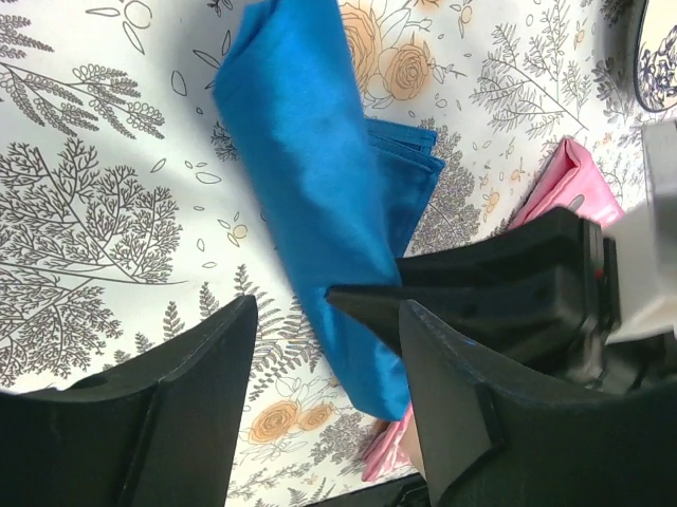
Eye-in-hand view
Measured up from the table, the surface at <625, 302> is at 12.8 cm.
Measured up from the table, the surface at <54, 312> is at 0.0 cm.
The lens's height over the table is 16.3 cm.
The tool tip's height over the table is 7.0 cm.
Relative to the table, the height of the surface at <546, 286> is 10.7 cm.
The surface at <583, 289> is 11.6 cm above the table.
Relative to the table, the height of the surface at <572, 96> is 0.0 cm.
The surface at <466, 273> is 6.7 cm above the table.
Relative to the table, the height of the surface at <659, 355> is 14.2 cm.
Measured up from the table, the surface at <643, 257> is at 12.4 cm.
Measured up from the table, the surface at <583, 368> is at 13.2 cm.
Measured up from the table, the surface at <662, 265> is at 13.3 cm.
